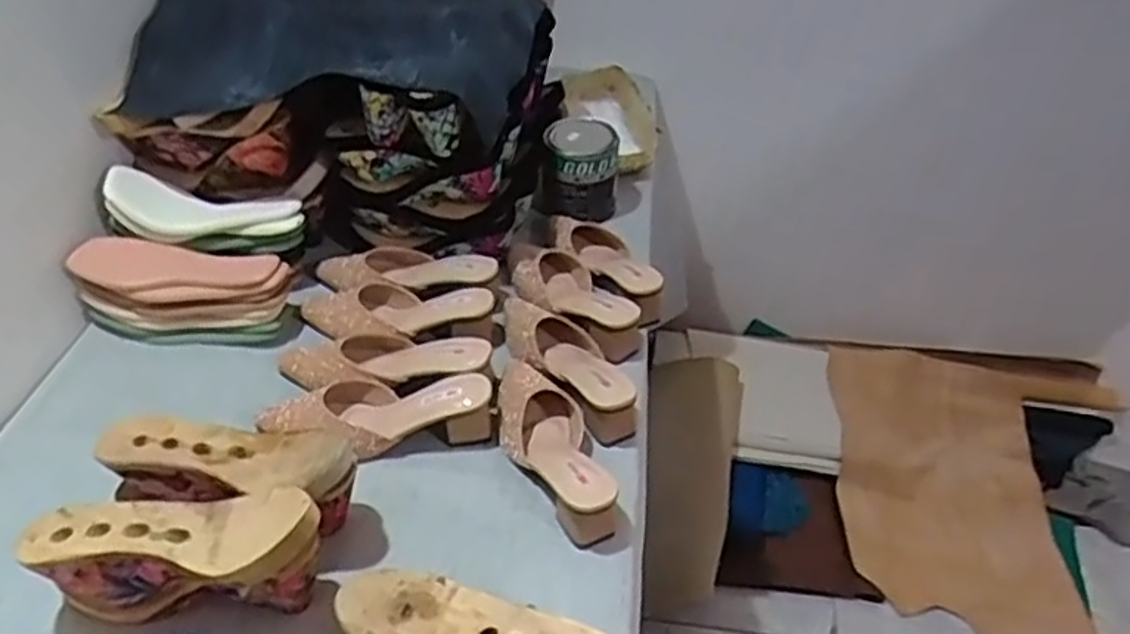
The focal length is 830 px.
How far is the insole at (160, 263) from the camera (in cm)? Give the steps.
Edges: (65, 263), (280, 263)
Physical size ≈ 25.9 cm
Apparent size = 280 - 65 = 215 px
Depth = focal length × physical size / apparent size = 830 × 25.9 / 215 = 100.0 cm
